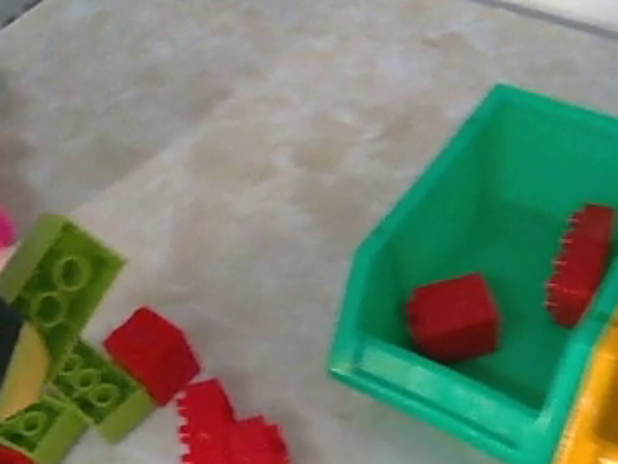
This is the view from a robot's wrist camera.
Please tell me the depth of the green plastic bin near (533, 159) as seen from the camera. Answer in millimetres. 452 mm
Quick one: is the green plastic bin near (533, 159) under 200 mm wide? yep
